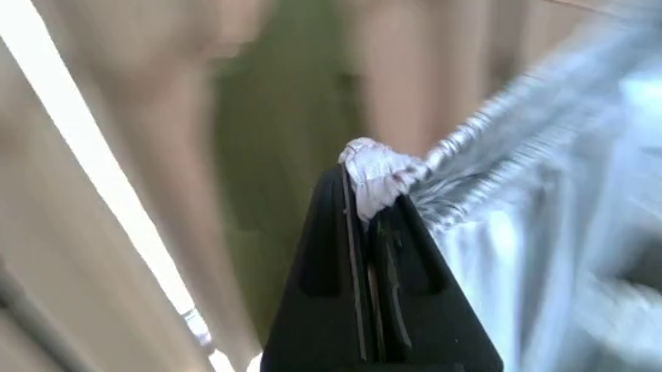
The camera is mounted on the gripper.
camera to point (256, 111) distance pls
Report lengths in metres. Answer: 0.647 metres
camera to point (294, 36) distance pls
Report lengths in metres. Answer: 0.609 metres
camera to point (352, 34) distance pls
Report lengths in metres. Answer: 0.648 metres
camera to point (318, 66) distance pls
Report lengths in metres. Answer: 0.654 metres
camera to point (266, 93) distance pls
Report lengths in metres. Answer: 0.637 metres
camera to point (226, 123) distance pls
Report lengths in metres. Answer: 0.637 metres
